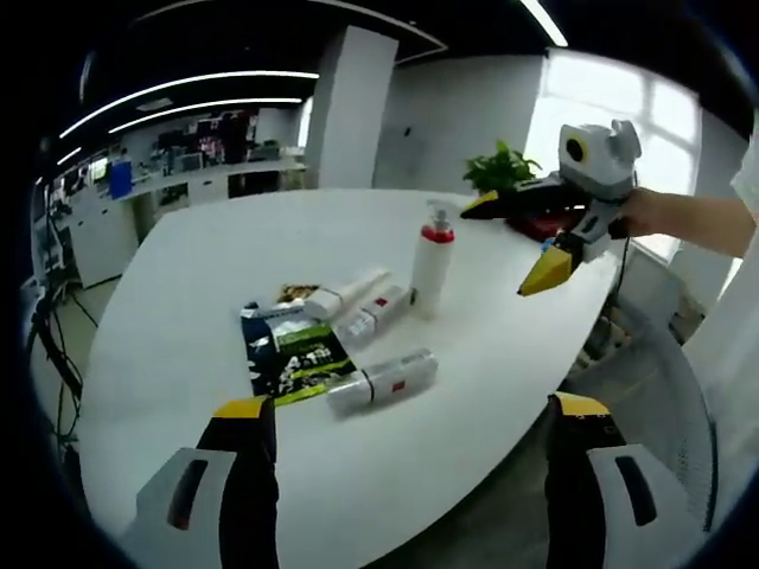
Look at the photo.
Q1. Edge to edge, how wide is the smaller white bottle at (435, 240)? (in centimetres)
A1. 4.4cm

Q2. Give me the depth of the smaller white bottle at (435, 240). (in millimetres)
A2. 308mm

